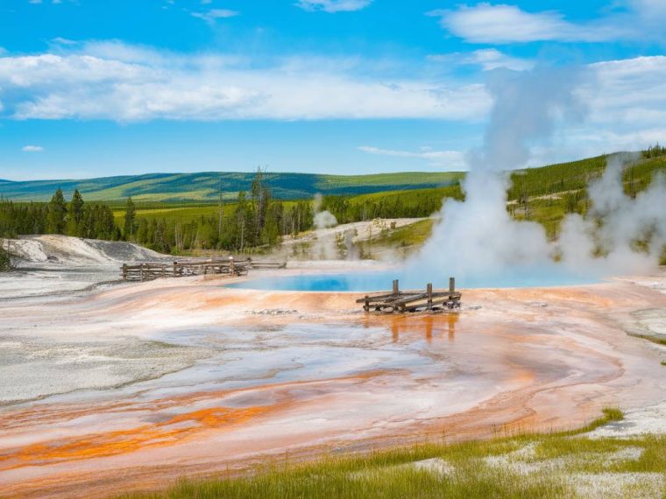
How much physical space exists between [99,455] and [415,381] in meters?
8.78

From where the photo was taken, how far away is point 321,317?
95.5ft

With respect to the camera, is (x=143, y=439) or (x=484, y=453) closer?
(x=484, y=453)

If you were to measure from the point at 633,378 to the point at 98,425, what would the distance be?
13.9m

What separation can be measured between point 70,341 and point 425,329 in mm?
13509

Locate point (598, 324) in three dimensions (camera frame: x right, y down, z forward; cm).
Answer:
(1125, 317, 2731)

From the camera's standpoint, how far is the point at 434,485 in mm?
8164

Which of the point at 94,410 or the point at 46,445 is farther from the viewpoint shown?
the point at 94,410

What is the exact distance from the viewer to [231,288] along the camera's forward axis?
3744 cm

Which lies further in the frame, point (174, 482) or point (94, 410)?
point (94, 410)

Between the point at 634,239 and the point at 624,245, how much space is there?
389 centimetres

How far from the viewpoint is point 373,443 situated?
475 inches

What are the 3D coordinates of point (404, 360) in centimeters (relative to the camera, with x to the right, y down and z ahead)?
(226, 350, 2041)

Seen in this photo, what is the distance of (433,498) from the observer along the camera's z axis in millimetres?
7684

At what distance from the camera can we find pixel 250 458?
11.3m

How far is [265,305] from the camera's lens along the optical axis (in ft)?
102

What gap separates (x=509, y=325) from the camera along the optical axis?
26.9 m

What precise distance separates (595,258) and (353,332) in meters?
40.6

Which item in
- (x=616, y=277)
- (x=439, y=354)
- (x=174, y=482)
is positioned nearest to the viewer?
(x=174, y=482)

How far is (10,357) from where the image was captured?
1997 centimetres

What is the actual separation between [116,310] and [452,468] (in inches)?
1036

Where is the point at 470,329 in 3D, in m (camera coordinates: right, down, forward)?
(5.52, 3.23, 25.98)

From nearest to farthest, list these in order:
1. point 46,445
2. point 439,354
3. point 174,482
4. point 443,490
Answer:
point 443,490
point 174,482
point 46,445
point 439,354
